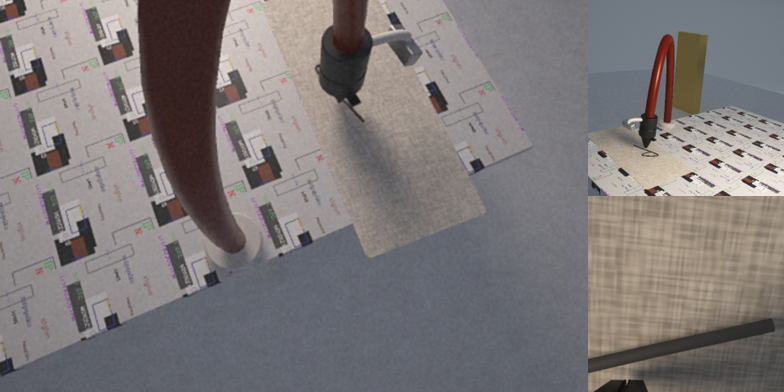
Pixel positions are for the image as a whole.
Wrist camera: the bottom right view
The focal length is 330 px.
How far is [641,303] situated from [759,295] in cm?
4.3

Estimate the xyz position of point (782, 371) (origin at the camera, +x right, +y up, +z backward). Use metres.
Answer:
(0.039, -0.032, -0.132)

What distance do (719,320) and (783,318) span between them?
2.4 cm

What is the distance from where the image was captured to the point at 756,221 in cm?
11.0

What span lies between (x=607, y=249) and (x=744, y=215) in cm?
4.7

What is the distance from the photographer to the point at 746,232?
11.1 centimetres

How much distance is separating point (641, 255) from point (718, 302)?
33 millimetres

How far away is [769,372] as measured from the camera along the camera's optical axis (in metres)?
0.13

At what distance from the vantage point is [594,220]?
10.7 centimetres

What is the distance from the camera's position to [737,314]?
0.399 ft

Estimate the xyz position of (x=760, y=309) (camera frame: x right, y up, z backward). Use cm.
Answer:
(2.8, -0.6, -12.1)

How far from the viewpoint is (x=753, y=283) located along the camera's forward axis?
0.12 meters

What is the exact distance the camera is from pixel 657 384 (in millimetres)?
131

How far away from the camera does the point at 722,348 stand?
0.415 ft

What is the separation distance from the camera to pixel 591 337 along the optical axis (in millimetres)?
122

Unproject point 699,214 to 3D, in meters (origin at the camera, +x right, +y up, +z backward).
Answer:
(0.005, 0.026, -0.108)
